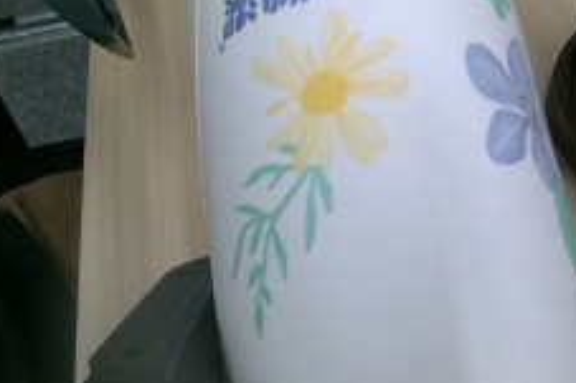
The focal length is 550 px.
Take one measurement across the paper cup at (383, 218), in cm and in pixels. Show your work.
Physical span: about 4.1 cm
Edge pixels: (211, 231), (561, 205)
Apparent span = sqrt((561 - 211)^2 + (231 - 205)^2) = 351 px
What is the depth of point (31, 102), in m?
1.063
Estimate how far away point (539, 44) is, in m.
0.232
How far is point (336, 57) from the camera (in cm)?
6.0
